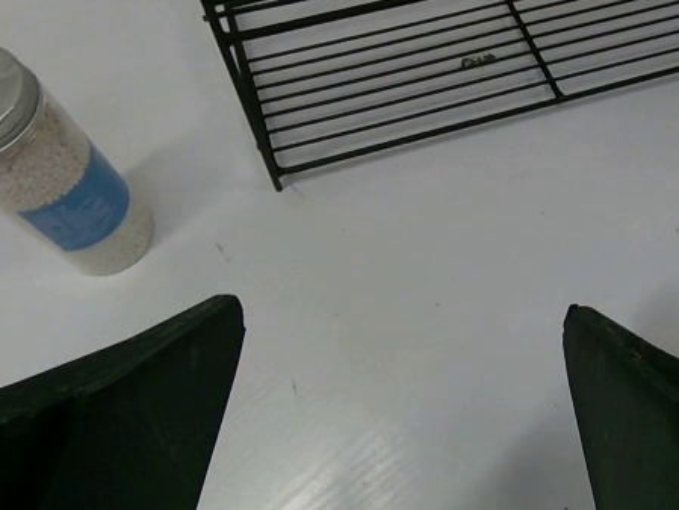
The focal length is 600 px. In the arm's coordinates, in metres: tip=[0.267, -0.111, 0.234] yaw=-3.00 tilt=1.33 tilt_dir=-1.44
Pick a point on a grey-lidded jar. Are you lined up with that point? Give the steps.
Grey-lidded jar: at (11, 143)
Going straight down, the gripper lands at: (404, 437)
Error right in the image ≈ -0.178 m
Error up in the image ≈ 0.105 m
Image right, in the arm's axes = (cos(yaw), sin(yaw)) = (cos(-3.00), sin(-3.00)) = (-0.990, -0.141)
Image up, in the arm's axes = (-sin(yaw), cos(yaw)) = (0.141, -0.990)
Move = error right × image right + error up × image up = -0.178 × (-0.990, -0.141) + 0.105 × (0.141, -0.990) = (0.191, -0.079) m
New position = tip + move = (0.267, -0.111) + (0.191, -0.079) = (0.458, -0.190) m
Distance to move = √(0.191² + (-0.079)²) = 0.207 m
Lined up (within 0.02 m)? 0.207 ≥ 0.02, so no
